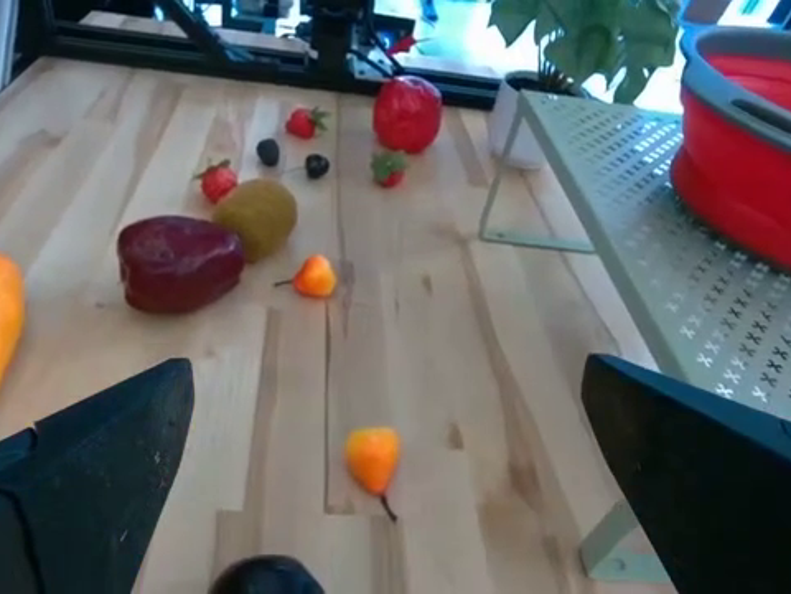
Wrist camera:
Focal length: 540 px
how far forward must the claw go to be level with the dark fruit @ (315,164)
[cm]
Roughly 44.6 centimeters
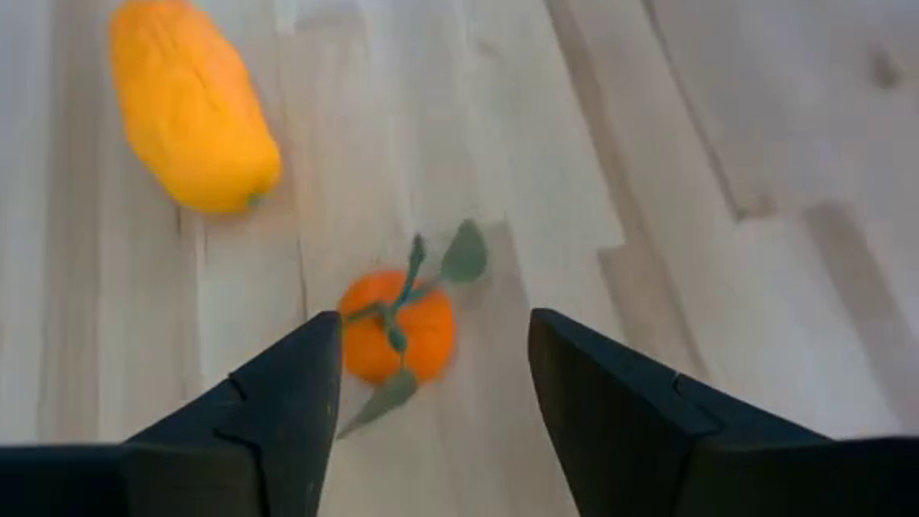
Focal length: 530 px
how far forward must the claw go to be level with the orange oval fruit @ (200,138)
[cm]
Roughly 10.7 centimeters
